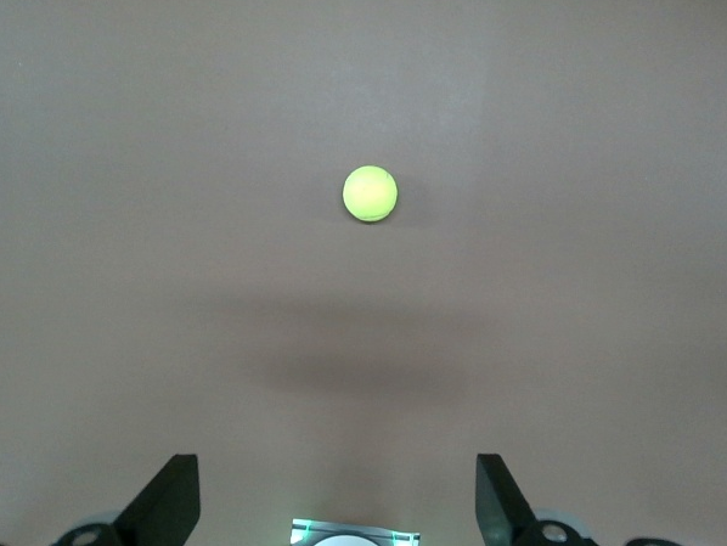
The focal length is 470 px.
The distance between the lens and the point at [91, 28] is 57.8 cm.
Measured from the camera, the point at [264, 299] is 63.6 cm away.
For the point at [235, 392] versus the point at [603, 48], closer to the camera is the point at [603, 48].
The point at [317, 68] is at a depth of 58.0 cm.
Measured point to point, the point at [235, 392] and the point at [91, 28] are 49.6 cm apart.
As the crow flies, the point at [603, 48] to the point at [264, 299] is 52.7 cm.
The distance between the camera and the point at [573, 356] comes out to 63.9 cm.
